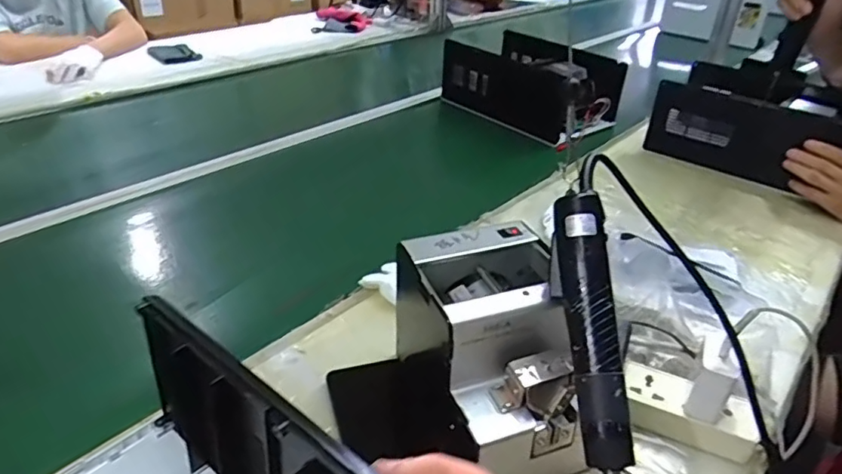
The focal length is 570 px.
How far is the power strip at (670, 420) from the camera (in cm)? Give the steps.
Opposite edges: (626, 391), (759, 438)
Actual size ≈ 12.8 cm
Size in the image = √((759 - 626)² + (438 - 391)²) = 141 px
Depth = focal length · actual size / size in the image = 570 · 12.8 / 141 = 51.7 cm
